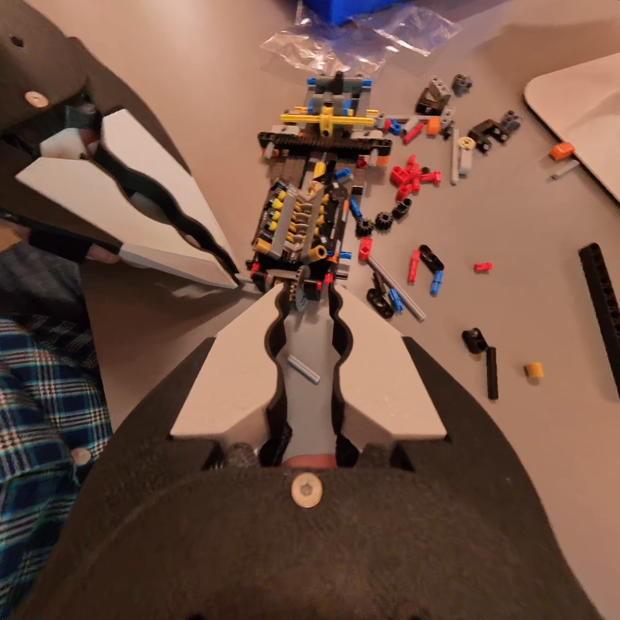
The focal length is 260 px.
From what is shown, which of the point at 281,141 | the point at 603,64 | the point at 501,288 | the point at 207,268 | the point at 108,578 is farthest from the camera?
the point at 603,64

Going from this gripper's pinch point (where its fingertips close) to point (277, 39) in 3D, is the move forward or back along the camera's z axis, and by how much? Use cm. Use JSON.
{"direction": "forward", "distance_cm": 9.3}

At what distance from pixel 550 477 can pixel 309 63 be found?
35.8 centimetres

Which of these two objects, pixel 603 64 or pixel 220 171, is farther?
pixel 603 64

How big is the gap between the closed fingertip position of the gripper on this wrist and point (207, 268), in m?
0.061

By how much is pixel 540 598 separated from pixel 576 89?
14.37 inches

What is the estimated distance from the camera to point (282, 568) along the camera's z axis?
0.132 ft

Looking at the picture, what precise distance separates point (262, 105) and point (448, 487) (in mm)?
299

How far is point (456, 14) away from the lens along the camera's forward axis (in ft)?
0.900

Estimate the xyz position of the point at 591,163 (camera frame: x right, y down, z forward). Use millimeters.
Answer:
(219, -114, 203)

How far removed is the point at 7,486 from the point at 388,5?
18.69 inches

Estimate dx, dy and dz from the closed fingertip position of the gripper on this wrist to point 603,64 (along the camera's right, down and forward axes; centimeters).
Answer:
(26.8, -21.0, 8.6)

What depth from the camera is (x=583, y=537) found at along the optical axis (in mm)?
131

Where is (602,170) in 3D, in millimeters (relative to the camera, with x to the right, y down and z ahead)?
(225, -107, 200)

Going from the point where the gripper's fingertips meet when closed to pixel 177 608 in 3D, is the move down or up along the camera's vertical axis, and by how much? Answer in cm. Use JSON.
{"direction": "down", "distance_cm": 5.7}

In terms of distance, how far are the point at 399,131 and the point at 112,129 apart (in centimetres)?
20.4

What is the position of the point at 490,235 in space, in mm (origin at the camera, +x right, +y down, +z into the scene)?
(132, -54, 189)

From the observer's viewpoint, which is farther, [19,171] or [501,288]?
[501,288]

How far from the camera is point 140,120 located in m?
0.138

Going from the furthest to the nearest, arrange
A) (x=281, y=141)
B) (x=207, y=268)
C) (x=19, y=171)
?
(x=281, y=141)
(x=207, y=268)
(x=19, y=171)

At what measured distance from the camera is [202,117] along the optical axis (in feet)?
0.768

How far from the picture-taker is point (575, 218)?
0.629ft

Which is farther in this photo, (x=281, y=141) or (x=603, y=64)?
(x=603, y=64)

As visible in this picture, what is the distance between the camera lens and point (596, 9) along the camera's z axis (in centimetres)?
27.1

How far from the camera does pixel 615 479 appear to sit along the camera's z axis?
0.455 ft

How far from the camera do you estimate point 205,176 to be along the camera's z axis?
8.36 inches

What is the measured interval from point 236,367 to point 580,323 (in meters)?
0.214
